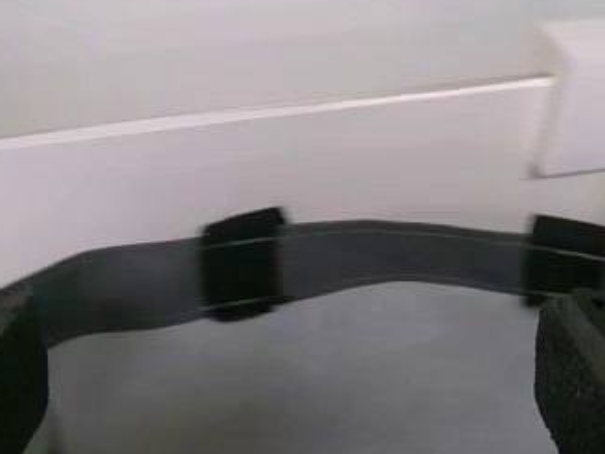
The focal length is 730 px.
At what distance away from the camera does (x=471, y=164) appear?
33.7cm

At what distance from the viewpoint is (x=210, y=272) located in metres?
0.243

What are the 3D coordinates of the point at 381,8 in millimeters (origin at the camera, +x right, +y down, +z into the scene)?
(50, -136, 456)

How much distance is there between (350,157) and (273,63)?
16.7 cm

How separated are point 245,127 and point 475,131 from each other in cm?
10.3

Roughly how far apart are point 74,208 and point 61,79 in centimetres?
16.4

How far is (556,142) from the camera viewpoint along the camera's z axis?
32.8cm

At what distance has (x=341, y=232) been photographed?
23.7 cm

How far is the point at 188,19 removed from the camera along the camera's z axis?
17.29 inches

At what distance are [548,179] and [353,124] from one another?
0.356 ft

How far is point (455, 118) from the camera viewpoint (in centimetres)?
31.8

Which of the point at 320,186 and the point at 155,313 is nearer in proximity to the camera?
the point at 155,313

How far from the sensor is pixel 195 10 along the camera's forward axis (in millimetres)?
435

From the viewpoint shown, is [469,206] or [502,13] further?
[502,13]

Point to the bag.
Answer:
[308,434]

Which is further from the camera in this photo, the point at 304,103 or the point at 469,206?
the point at 469,206

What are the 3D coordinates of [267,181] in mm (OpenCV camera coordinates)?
(-15, -20, 324)

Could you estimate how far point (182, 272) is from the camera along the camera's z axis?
0.242 metres
